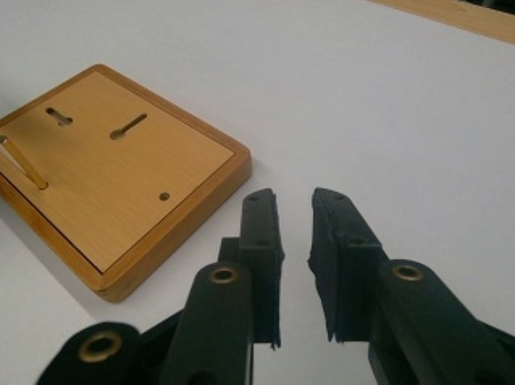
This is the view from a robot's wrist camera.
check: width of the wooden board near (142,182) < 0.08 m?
no
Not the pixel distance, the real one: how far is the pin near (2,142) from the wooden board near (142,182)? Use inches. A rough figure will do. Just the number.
3
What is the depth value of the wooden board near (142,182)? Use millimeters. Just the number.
213
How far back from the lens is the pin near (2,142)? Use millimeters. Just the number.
206
